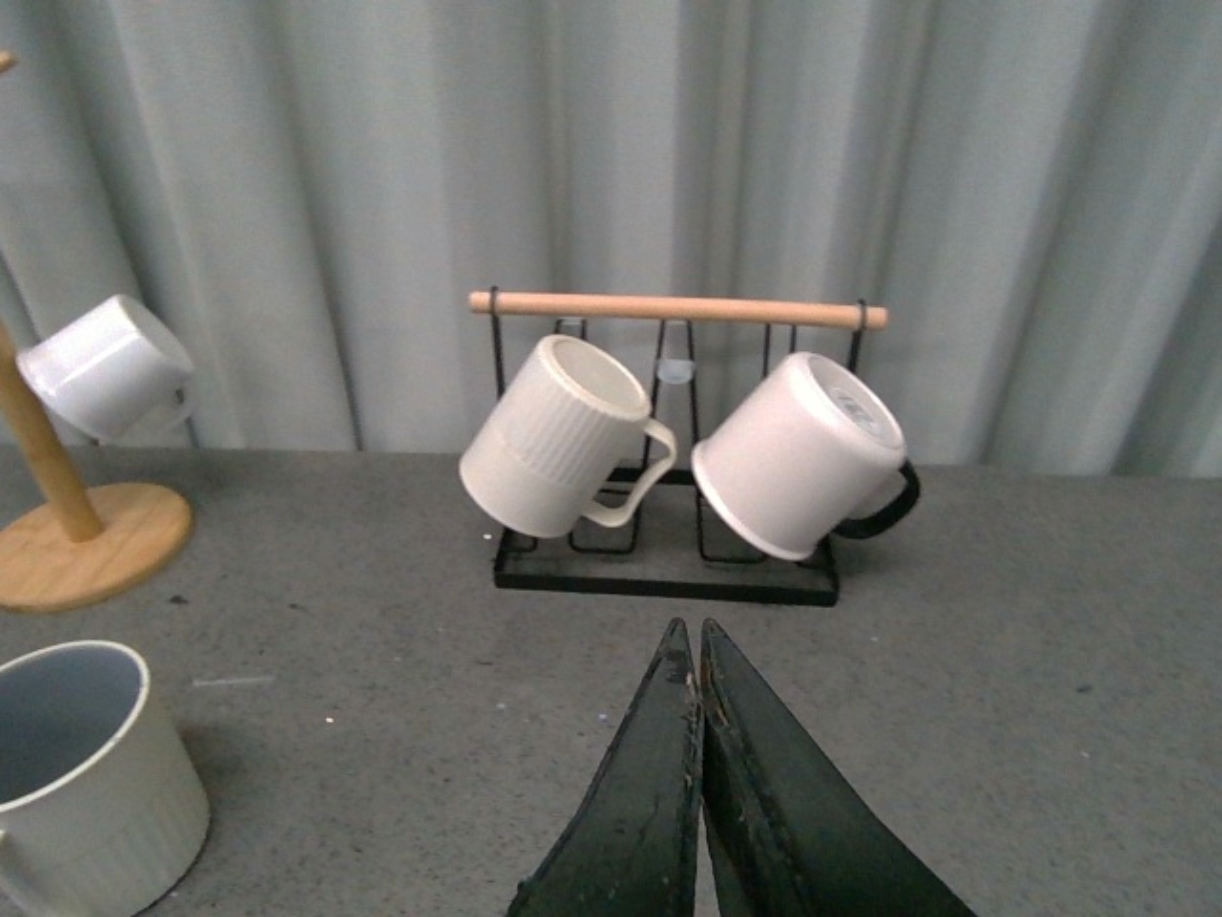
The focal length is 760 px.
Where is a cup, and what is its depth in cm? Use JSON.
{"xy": [569, 415], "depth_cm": 40.9}
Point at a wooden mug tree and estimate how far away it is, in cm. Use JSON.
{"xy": [90, 543], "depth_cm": 52.3}
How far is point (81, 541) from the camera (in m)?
0.523
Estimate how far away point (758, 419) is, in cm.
41.6
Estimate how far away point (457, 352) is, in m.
0.586
